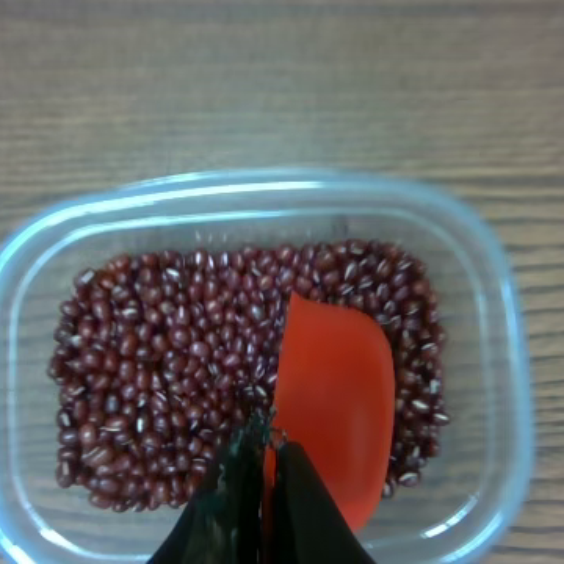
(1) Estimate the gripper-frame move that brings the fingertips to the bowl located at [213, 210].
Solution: left 1.9 cm, up 2.6 cm and forward 7.6 cm
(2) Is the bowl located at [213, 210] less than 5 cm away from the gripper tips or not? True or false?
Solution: false
